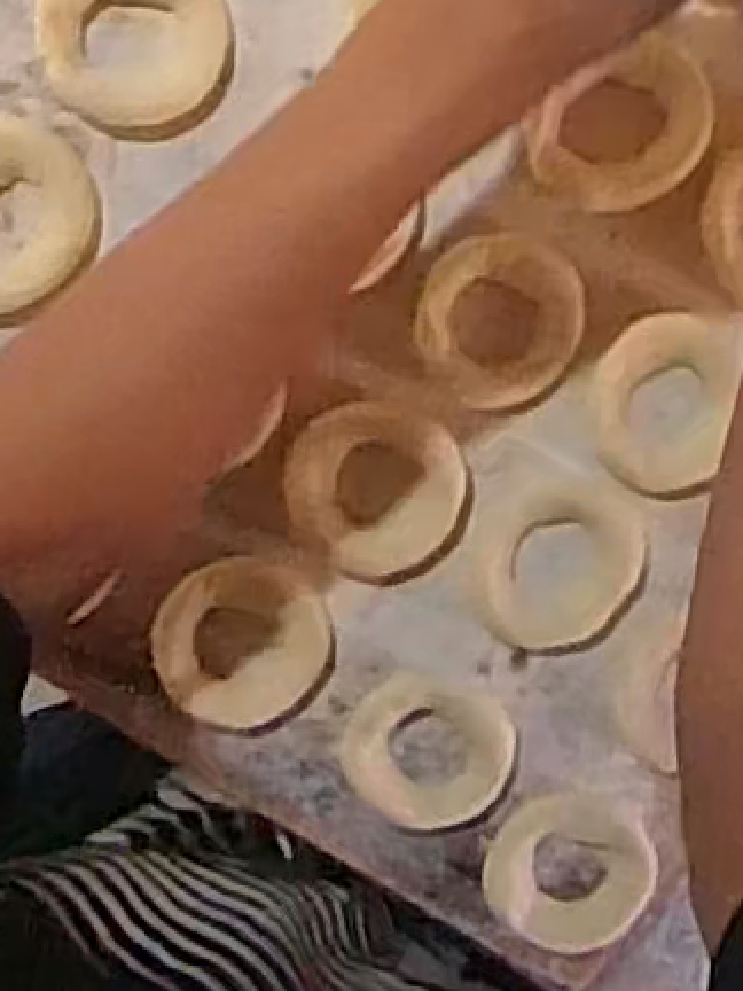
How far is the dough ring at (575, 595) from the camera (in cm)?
54.2
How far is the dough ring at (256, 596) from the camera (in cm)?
54.0
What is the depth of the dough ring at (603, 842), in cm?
56.0
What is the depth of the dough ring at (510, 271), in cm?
52.5
